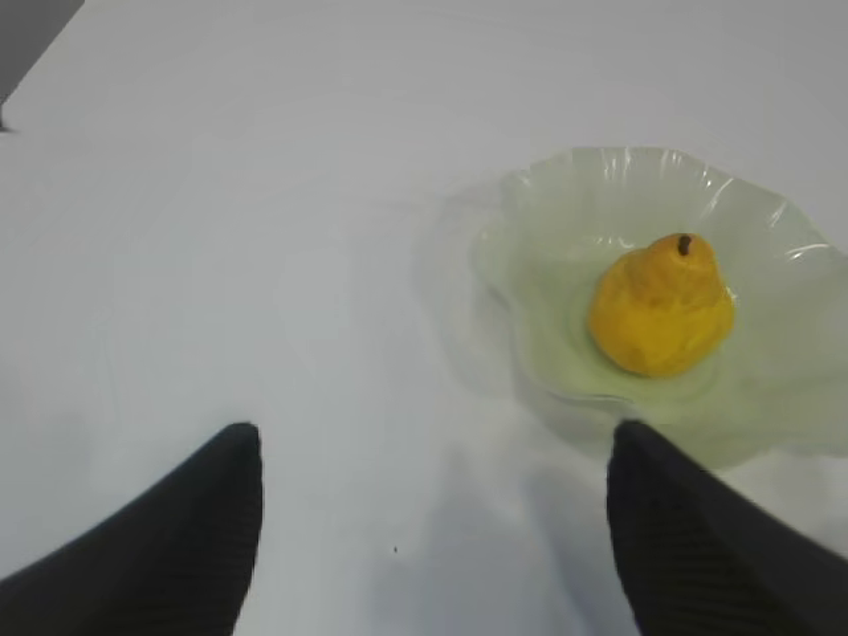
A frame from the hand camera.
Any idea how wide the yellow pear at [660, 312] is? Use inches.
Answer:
2.8 inches
